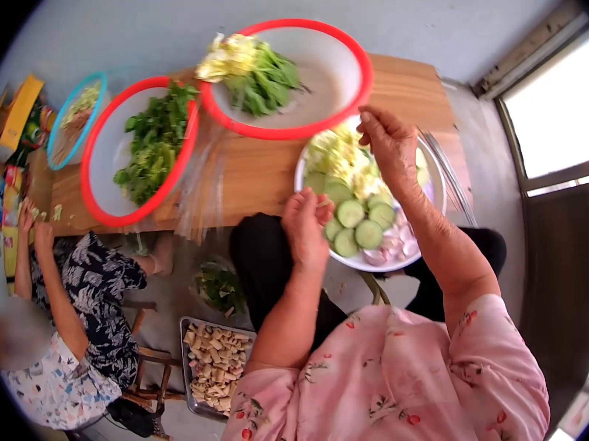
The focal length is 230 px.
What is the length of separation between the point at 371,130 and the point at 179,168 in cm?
34.8

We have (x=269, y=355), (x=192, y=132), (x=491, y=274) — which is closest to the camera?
(x=491, y=274)

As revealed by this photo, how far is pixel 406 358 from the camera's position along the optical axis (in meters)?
0.209

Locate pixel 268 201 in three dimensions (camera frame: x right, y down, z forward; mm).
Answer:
(-58, -41, 503)

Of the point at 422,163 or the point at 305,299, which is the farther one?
the point at 422,163

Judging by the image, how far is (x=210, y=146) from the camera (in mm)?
509

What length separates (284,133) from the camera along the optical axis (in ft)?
1.282

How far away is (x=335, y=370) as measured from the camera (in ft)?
0.824

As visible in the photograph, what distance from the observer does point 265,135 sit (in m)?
0.387

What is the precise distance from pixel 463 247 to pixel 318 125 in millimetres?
318

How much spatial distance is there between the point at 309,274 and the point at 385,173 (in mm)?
178

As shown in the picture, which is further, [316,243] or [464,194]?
[464,194]

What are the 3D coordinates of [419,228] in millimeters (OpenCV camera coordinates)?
(174, 12, 281)

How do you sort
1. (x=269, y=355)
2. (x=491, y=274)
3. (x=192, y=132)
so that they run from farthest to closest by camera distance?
(x=192, y=132), (x=269, y=355), (x=491, y=274)

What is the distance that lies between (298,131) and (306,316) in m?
0.316

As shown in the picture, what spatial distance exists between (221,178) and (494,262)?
2.201 feet

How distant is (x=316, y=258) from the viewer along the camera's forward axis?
1.076ft

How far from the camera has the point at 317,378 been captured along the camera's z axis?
9.45 inches

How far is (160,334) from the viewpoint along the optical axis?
0.791 m

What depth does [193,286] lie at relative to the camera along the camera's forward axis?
76.6 cm

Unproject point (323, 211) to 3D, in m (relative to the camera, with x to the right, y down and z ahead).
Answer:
(0.049, -0.016, 0.385)

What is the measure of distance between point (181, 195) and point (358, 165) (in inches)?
16.66
